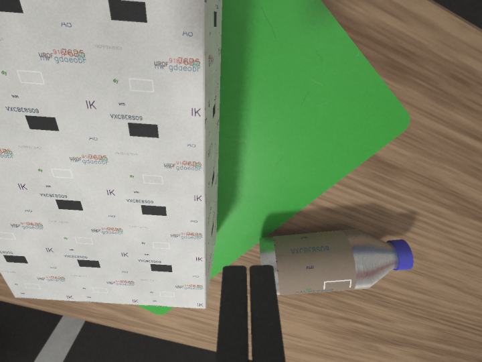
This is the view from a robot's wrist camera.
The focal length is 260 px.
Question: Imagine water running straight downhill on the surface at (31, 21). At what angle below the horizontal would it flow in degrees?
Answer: approx. 0 degrees

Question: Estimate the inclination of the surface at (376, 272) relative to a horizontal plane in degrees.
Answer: approx. 34 degrees

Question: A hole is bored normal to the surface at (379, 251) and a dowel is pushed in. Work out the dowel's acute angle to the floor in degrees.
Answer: approx. 24 degrees

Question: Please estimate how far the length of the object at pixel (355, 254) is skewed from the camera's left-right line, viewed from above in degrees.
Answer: approx. 8 degrees

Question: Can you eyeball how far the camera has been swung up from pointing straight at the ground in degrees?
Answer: approx. 31 degrees

